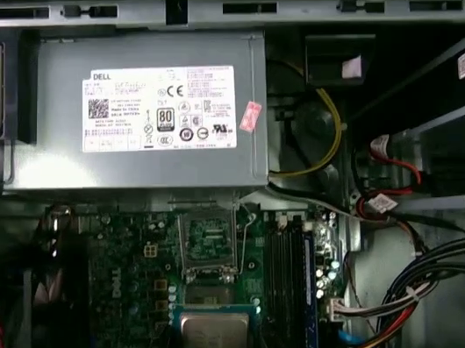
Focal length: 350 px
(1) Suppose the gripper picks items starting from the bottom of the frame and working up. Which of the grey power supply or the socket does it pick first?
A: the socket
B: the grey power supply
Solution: A
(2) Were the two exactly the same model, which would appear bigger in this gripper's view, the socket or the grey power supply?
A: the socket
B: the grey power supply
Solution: B
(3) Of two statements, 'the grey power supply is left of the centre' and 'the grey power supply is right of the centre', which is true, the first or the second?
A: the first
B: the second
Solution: A
